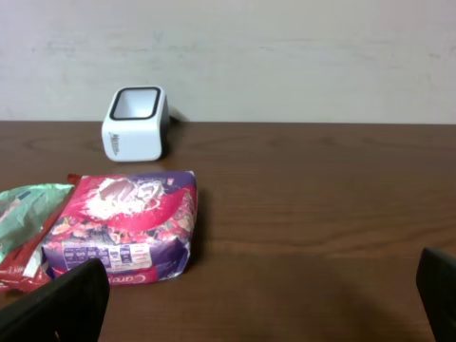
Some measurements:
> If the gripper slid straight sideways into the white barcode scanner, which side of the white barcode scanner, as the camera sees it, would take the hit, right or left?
Right.
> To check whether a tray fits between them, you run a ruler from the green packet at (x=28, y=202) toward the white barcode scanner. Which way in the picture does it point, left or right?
Right.
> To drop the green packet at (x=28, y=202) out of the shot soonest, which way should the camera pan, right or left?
Right.
